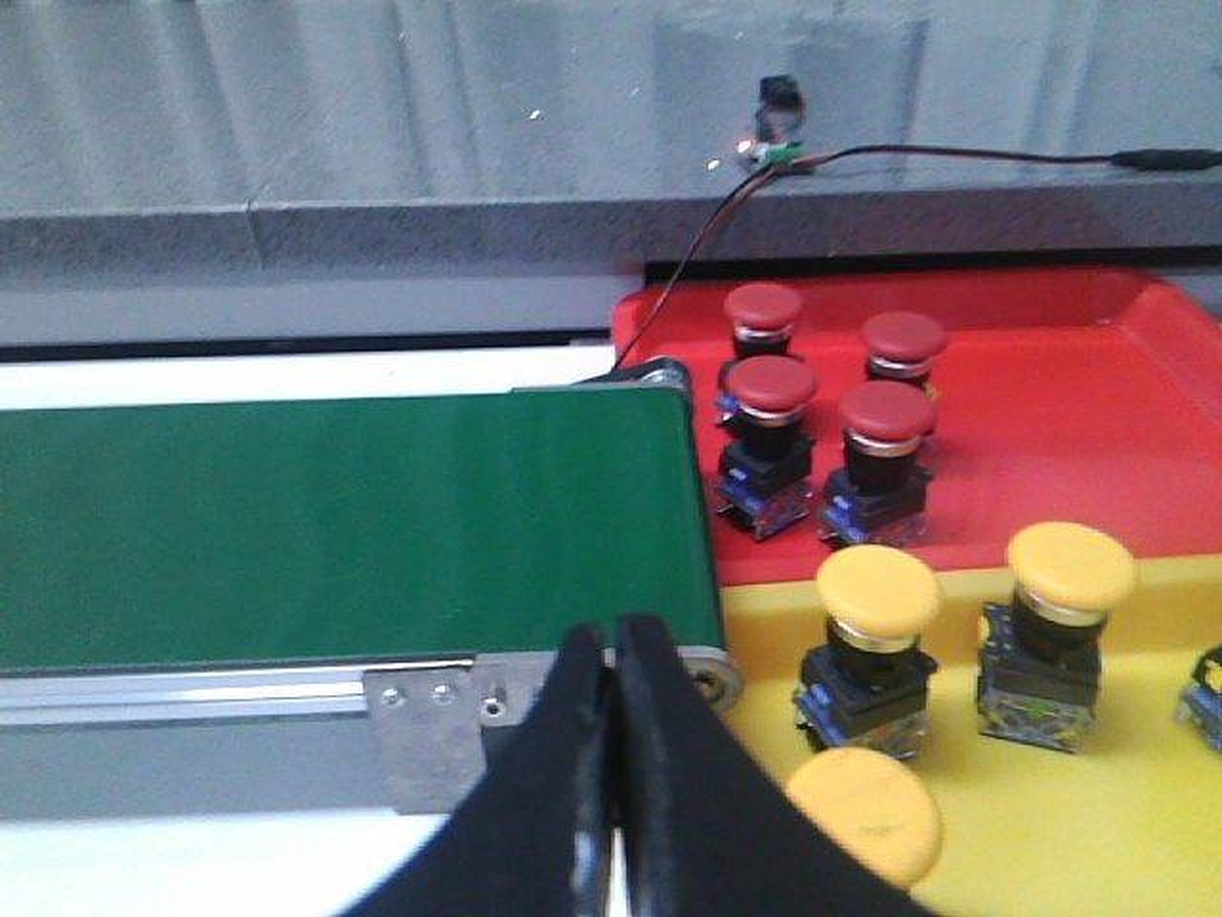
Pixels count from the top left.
If pixel size alone were used to judge real size, would that method overestimate or underestimate the yellow button @ (860, 793) relative to the red button @ (770, 383)? -> Overestimate
Suppose a half-photo thumbnail must include the part of the red tray @ (1079, 373). Which half, right or left, should it show? -> Right
To drag the yellow button @ (860, 793) toward the middle of the image, which side of it do you hold, left or right? -> Left
Suppose the yellow button @ (860, 793) were placed in the red button @ (770, 383)'s spot. Would it appear larger in the camera image than it does now? -> No
